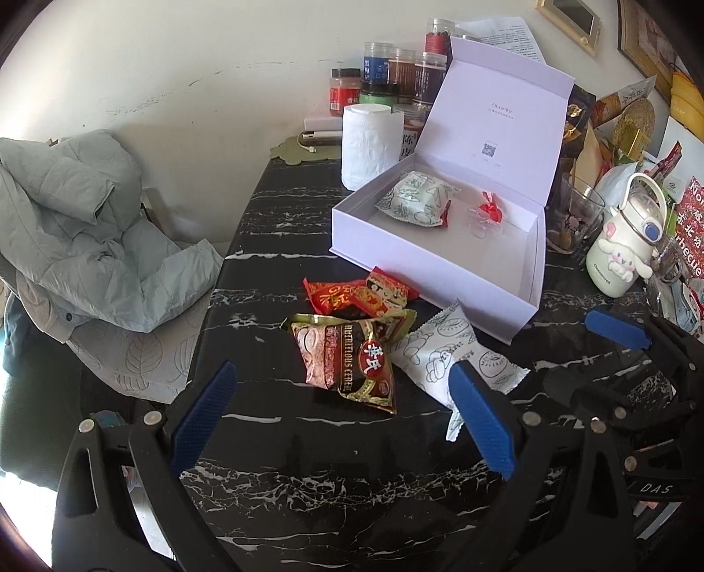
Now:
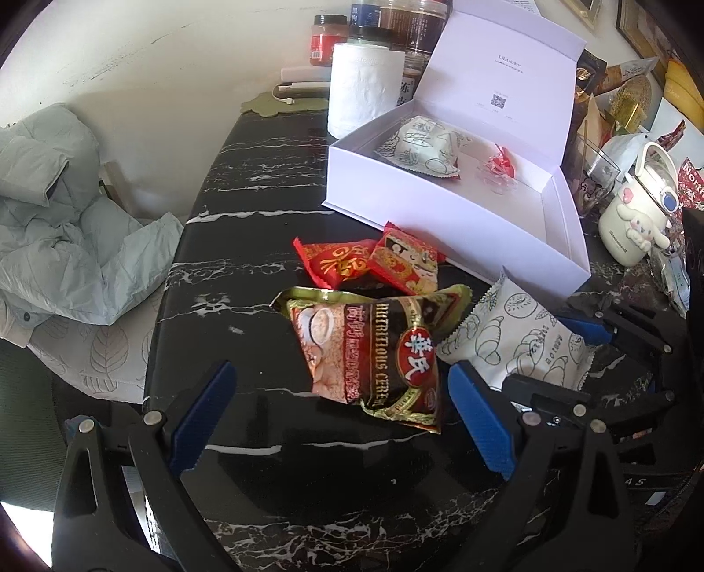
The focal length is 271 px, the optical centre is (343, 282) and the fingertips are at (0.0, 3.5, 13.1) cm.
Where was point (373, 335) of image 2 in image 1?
[342, 345]
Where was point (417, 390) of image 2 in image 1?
[372, 380]
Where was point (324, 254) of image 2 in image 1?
[323, 291]
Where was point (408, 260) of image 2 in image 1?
[381, 296]
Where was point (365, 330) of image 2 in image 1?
[337, 342]
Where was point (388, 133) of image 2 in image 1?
[388, 187]
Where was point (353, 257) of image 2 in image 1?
[342, 293]
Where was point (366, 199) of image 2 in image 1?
[360, 248]
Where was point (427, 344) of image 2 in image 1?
[379, 351]
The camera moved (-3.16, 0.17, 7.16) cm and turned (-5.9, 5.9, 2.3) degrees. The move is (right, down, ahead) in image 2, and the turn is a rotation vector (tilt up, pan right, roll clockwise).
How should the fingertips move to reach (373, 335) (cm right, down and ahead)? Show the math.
Match in image 1: (342, 345)
Lens distortion: small
Without the rotation = (342, 345) rotated by (5.9, -5.9, -2.3) degrees = (316, 317)
Shift in x = 316 - 373 = -57 px
Pixels from centre = 316 - 343 = -27 px
Depth = (focal length · move right - pixels from centre · move ahead) / shift = (271 · (-3.16) - (-27) · 7.16) / (-57) = (-856.36 - (-193.32)) / (-57) = -663.04 / (-57) = 11.6 cm
Right of the camera = (x - centre x) · depth / focal length = (373 - 343) · 11.6 / 271 = 1.3 cm
Down from the camera = (y - centre y) · depth / focal length = (335 - 282) · 11.6 / 271 = 2.3 cm
Offset = (right, down, depth) - fingertips = (1.3, 2.3, 11.6) - (0.0, 3.5, 13.1) = (1.3, -1.2, -1.5) cm
If I closed now, would that point be between the fingertips? maybe
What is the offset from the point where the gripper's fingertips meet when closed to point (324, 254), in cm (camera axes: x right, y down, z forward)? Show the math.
Match in image 1: (323, 291)
Lens distortion: small
Without the rotation = (323, 291) rotated by (5.9, -5.9, -2.3) degrees = (294, 264)
Shift in x = 294 - 324 = -30 px
Pixels from centre = 294 - 343 = -49 px
Depth = (focal length · move right - pixels from centre · move ahead) / shift = (271 · (-3.16) - (-49) · 7.16) / (-30) = (-856.36 - (-350.84)) / (-30) = -505.52 / (-30) = 16.9 cm
Right of the camera = (x - centre x) · depth / focal length = (324 - 343) · 16.9 / 271 = -1.2 cm
Down from the camera = (y - centre y) · depth / focal length = (254 - 282) · 16.9 / 271 = -1.7 cm
Offset = (right, down, depth) - fingertips = (-1.2, -1.7, 16.9) - (0.0, 3.5, 13.1) = (-1.2, -5.2, 3.8) cm
If I closed now, would that point be between the fingertips? no
